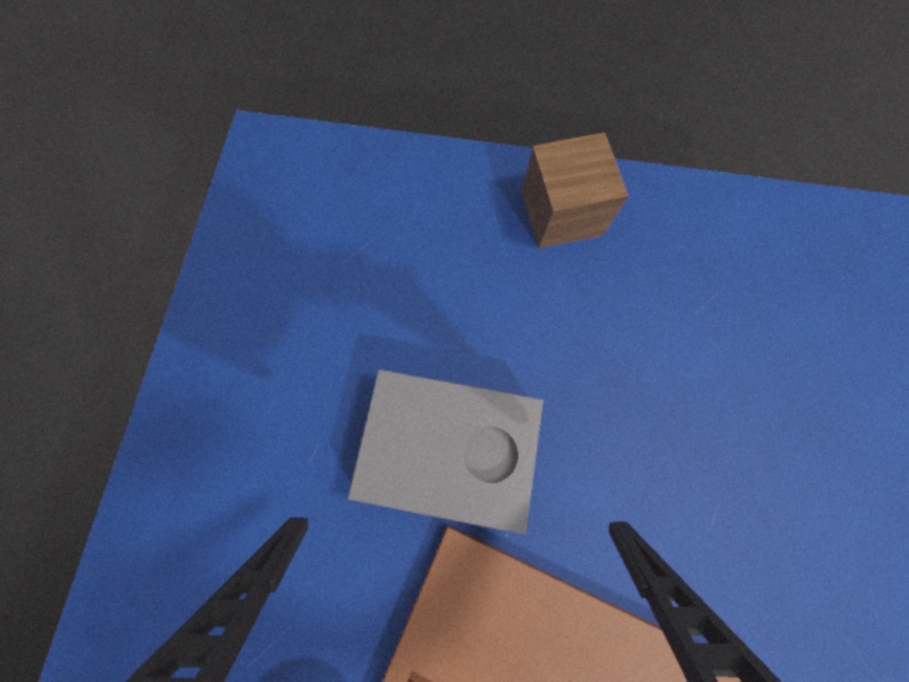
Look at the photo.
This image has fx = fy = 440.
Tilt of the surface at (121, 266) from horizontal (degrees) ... 0
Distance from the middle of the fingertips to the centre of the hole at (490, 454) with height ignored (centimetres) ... 2.8
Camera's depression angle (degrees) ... 74
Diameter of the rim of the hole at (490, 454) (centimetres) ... 2.4
